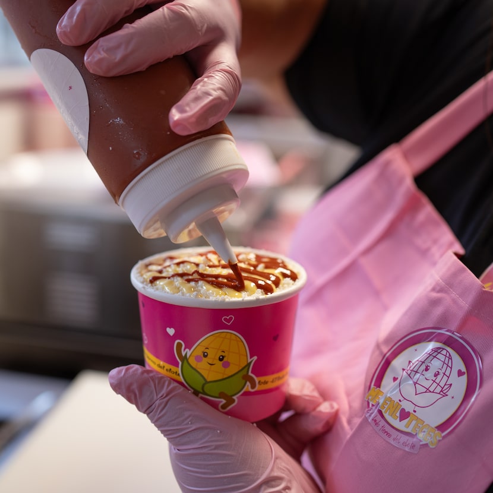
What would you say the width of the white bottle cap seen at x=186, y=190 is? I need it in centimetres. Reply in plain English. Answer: The true width of the white bottle cap seen at x=186, y=190 is 6.3 centimetres.
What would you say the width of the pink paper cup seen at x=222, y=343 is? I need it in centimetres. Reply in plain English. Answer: The true width of the pink paper cup seen at x=222, y=343 is 9.4 centimetres.
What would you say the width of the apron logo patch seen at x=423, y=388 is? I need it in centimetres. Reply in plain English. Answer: The true width of the apron logo patch seen at x=423, y=388 is 7.1 centimetres.
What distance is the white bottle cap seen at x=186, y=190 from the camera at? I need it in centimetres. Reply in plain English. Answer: Relative to the camera, the white bottle cap seen at x=186, y=190 sits at a depth of 40.1 centimetres.
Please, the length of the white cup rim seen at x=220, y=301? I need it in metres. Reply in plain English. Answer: The true length of the white cup rim seen at x=220, y=301, not its pixel size, is 0.097 metres.
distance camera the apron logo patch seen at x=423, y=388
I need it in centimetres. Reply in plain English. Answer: Measured from the camera, the apron logo patch seen at x=423, y=388 is 43.3 centimetres away.
